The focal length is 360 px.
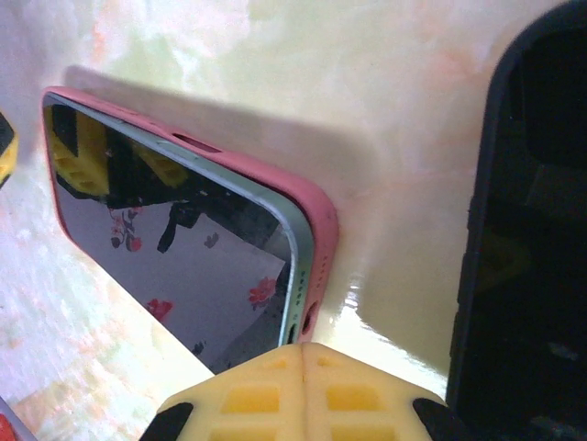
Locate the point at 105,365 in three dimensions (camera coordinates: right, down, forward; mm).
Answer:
(-119, 90, 221)

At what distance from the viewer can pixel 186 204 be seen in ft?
0.35

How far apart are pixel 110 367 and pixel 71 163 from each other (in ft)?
0.44

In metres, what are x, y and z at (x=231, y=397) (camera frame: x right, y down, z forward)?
(-0.013, 0.035, 0.070)

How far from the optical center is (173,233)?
11.5cm

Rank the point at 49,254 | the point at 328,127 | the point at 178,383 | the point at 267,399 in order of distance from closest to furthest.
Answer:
the point at 267,399, the point at 328,127, the point at 178,383, the point at 49,254

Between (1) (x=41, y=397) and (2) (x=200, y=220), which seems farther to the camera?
(1) (x=41, y=397)

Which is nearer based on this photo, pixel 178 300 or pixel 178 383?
pixel 178 300

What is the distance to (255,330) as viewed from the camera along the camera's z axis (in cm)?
10.0

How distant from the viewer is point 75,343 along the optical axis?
244 millimetres

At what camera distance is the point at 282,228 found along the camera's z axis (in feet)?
0.27

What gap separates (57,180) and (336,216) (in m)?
0.14

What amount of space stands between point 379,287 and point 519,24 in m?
0.06

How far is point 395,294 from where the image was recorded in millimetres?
93

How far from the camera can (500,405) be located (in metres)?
0.07

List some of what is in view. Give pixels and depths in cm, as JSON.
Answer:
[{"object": "black slab", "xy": [527, 230], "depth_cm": 6.2}, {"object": "case", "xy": [313, 220], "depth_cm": 8.8}]

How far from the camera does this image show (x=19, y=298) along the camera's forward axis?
0.30 metres

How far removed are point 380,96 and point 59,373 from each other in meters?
0.33
